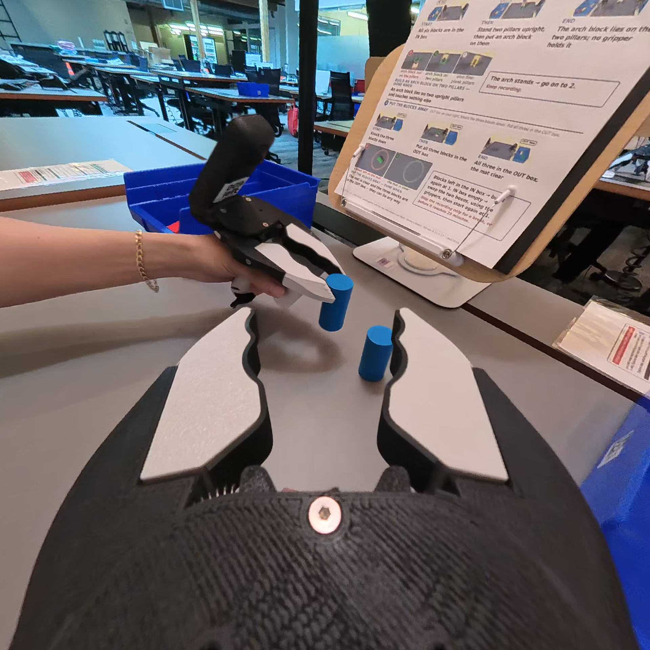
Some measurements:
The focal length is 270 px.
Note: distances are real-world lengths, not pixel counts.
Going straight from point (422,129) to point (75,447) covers 52.4 cm.
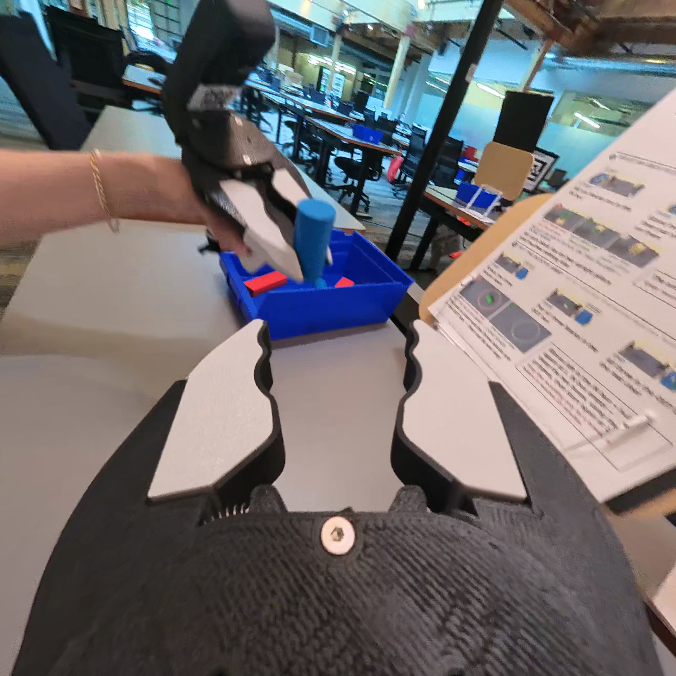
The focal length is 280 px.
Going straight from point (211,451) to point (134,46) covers 581.2 cm.
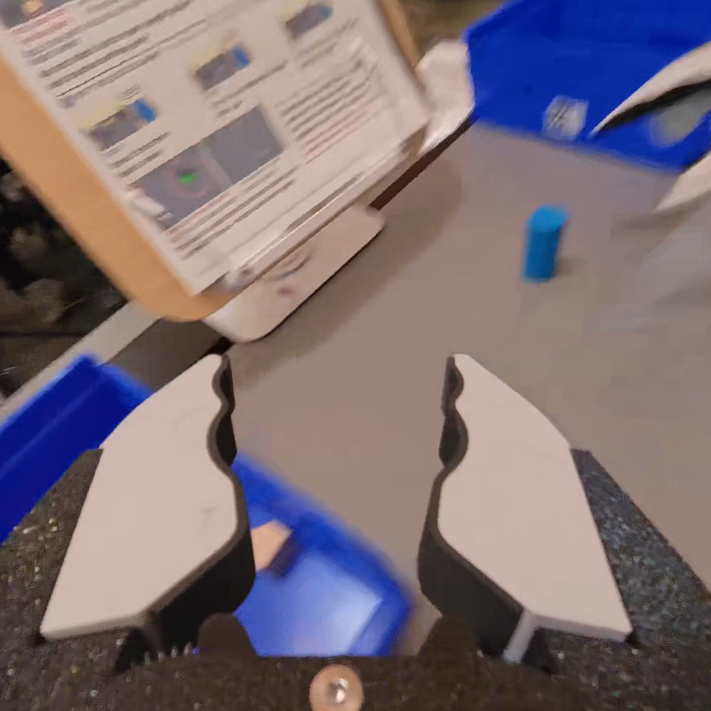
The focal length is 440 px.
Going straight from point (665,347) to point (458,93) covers 51.0 cm.
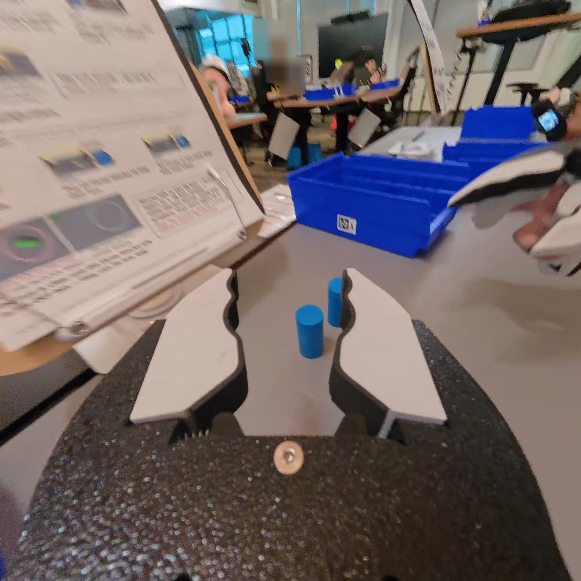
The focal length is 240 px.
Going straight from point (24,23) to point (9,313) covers 24.0 cm.
